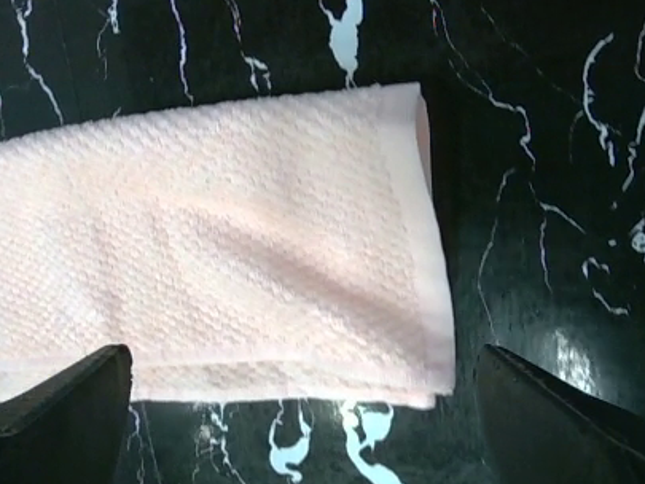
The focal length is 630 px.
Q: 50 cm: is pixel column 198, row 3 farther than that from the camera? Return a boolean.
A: False
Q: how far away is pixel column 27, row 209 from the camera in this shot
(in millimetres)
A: Around 287 mm.
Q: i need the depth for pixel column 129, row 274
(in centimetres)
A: It's roughly 27.7 cm from the lens.
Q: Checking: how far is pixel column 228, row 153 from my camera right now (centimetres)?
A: 23.8 cm, roughly.
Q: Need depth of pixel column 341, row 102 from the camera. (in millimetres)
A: 218 mm.
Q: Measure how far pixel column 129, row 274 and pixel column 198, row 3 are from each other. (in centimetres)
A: roughly 11.7 cm
